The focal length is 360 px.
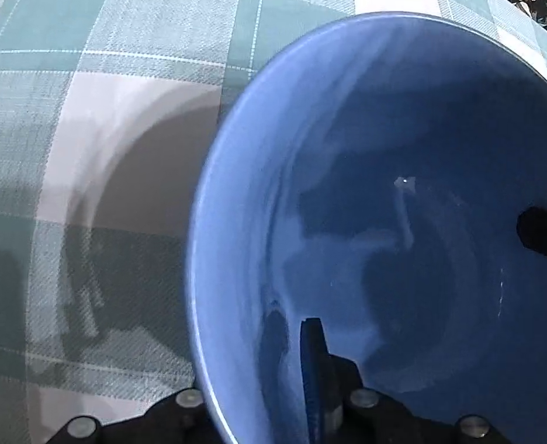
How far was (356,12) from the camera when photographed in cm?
20.2

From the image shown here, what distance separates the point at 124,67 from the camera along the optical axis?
0.516 feet

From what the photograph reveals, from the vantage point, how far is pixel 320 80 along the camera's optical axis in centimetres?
9.9

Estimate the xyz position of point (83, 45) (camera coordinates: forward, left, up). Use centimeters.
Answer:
(15.3, 10.0, 9.3)

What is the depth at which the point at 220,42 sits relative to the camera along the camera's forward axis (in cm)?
17.3

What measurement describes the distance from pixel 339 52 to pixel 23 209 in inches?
5.66

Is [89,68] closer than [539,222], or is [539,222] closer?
[539,222]

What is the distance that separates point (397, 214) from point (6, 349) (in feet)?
0.622

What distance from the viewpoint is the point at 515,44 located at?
256 mm

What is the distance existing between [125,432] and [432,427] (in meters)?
0.071

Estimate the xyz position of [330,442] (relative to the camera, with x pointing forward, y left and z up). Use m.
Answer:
(0.065, -0.012, -0.047)

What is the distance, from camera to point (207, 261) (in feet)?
0.248

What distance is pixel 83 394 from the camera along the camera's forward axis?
128 millimetres

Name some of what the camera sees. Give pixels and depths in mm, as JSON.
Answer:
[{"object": "checked desk", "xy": [48, 82], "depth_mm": 145}, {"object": "bowl", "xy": [399, 222], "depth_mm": 156}]

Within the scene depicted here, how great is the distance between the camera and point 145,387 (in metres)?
0.136

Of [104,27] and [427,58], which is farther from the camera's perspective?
[104,27]

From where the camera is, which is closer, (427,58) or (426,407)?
(427,58)

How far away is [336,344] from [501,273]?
9.0 centimetres
